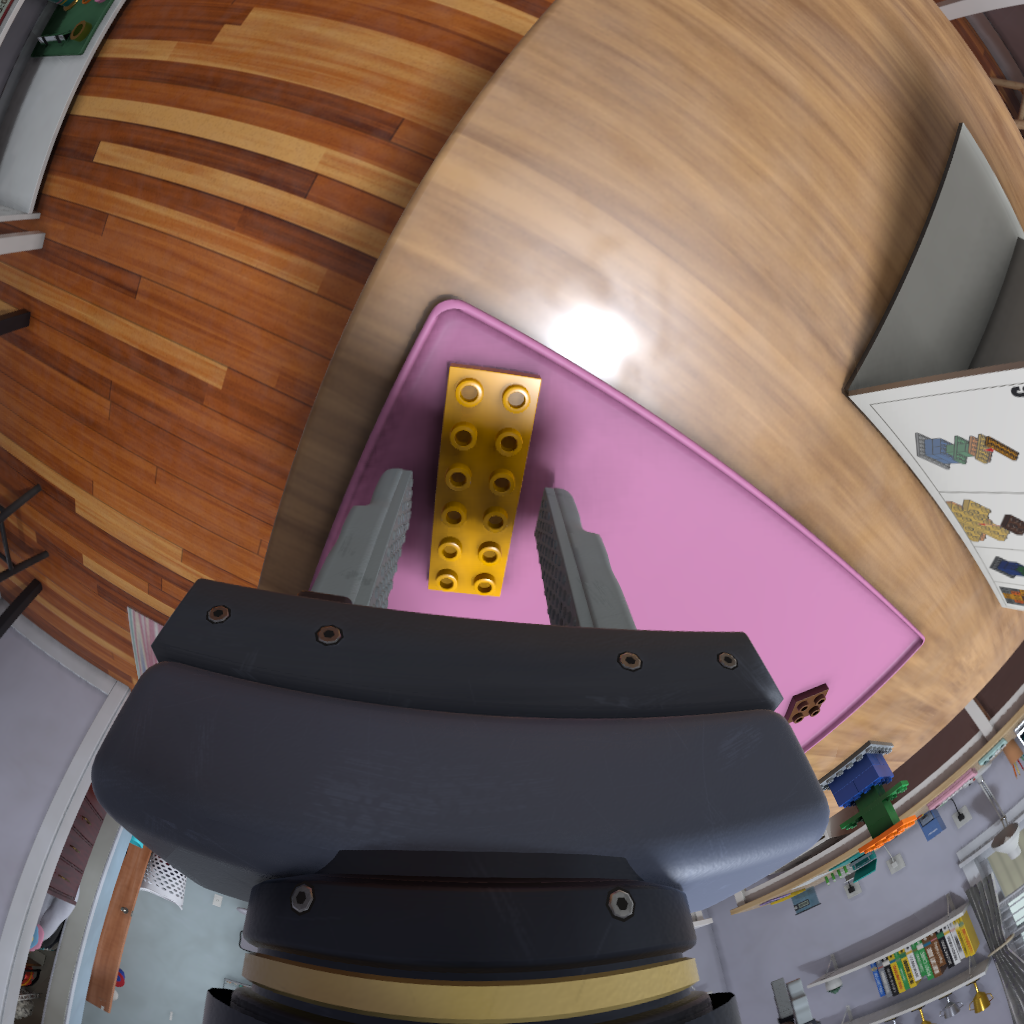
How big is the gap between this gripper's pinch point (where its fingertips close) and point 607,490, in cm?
5.4

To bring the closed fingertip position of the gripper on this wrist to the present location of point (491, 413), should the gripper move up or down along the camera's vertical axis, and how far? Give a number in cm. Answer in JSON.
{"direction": "up", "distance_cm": 3.1}

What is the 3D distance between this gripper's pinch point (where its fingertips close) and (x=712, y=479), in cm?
10.0

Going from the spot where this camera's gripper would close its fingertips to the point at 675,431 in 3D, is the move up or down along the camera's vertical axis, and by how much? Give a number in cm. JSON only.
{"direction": "up", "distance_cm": 2.7}

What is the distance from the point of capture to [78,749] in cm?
101.5

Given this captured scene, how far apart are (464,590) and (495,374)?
0.093 meters

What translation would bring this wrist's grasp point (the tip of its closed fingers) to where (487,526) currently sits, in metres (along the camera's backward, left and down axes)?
(-0.009, -0.004, 0.009)

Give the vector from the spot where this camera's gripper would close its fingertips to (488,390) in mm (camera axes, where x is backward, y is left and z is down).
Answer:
(13, -5, -38)

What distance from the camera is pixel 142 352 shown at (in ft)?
2.556

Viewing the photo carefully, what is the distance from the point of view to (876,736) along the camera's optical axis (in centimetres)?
36.2

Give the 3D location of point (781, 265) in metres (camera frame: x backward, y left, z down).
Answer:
(-0.138, -0.106, -0.097)

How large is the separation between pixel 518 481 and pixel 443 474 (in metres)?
0.028

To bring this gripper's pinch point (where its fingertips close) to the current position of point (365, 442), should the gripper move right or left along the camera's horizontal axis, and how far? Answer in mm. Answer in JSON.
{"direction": "left", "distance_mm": 44}

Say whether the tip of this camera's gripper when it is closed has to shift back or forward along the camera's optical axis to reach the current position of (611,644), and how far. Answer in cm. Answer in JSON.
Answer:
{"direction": "back", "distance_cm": 8.7}

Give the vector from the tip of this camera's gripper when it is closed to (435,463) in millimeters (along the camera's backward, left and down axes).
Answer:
(-6, 16, -15)

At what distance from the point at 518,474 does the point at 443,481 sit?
0.028 meters

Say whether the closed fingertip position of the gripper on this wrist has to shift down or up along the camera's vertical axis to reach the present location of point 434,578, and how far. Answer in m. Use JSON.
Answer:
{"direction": "down", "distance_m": 0.032}

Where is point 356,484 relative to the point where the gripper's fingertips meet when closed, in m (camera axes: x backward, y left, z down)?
(0.000, 0.046, -0.007)

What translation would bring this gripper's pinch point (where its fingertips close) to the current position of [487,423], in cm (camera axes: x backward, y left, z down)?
(0.7, -0.5, -2.8)

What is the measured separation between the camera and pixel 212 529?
40.43 inches
